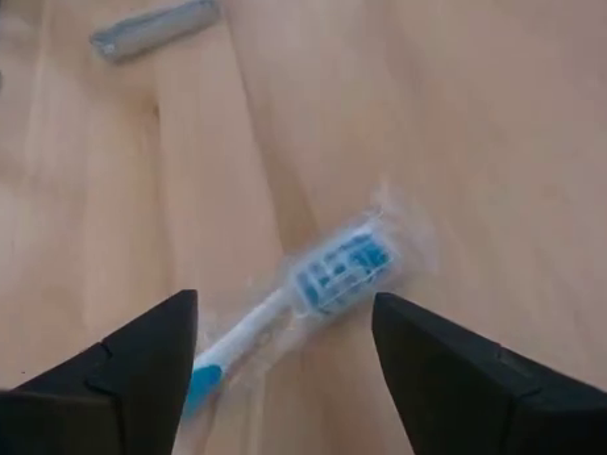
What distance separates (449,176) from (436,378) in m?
0.086

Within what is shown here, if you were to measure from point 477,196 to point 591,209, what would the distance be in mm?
30

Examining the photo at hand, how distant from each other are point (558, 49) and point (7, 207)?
26.2cm

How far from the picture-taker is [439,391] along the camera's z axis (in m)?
0.078

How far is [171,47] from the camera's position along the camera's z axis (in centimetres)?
23.1

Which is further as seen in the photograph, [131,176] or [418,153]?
[131,176]

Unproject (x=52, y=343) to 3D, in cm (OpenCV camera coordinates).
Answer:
(-10.6, 4.9, 16.9)

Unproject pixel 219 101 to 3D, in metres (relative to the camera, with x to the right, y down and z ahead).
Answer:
(-0.040, -0.059, 0.199)

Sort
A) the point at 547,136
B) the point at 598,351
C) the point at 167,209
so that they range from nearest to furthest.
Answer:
1. the point at 598,351
2. the point at 547,136
3. the point at 167,209

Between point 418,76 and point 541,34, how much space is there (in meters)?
0.042

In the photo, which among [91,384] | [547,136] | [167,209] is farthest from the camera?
[167,209]

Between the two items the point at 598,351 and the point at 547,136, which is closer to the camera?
the point at 598,351

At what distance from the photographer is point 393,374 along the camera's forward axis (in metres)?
0.096

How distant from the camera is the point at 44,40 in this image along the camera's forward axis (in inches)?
11.28

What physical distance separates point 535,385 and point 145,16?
251 millimetres

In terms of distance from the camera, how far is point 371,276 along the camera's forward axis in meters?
0.131

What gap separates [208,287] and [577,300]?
11.4cm

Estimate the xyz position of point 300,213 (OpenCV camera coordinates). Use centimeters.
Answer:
(-0.2, -0.5, 16.0)

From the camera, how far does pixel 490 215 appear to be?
139mm

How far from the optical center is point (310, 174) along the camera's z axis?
0.545ft

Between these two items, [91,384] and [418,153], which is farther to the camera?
[418,153]

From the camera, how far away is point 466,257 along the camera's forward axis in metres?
0.136

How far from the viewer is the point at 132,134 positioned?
0.689 ft
